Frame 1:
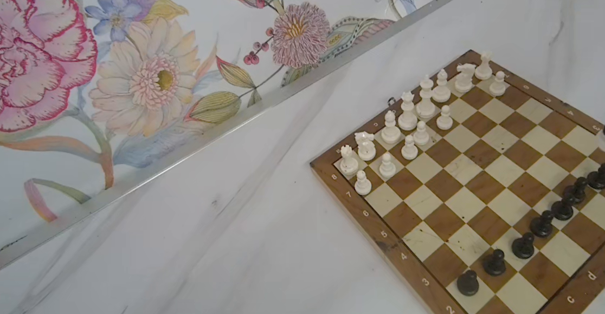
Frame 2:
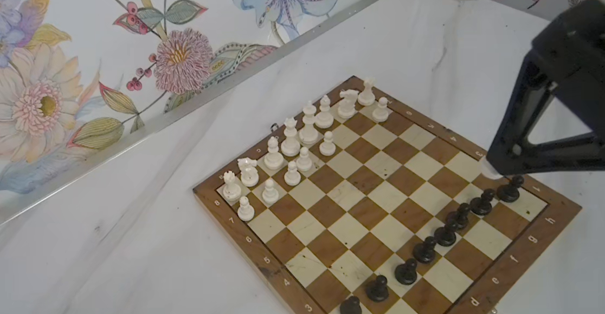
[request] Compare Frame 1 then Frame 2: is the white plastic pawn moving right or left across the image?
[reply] left
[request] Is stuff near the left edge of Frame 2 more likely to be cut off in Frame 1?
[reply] no
